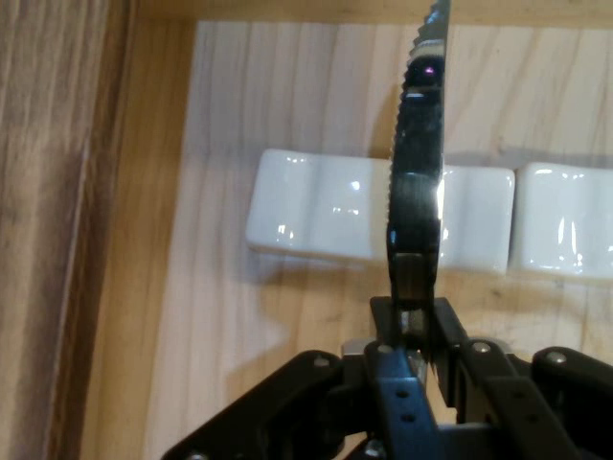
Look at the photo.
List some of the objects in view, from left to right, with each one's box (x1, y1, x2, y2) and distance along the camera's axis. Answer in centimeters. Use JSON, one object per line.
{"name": "white ceramic cutlery rest", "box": [246, 150, 514, 273], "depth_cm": 23.9}
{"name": "white ceramic cutlery rest", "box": [511, 163, 613, 280], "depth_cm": 22.1}

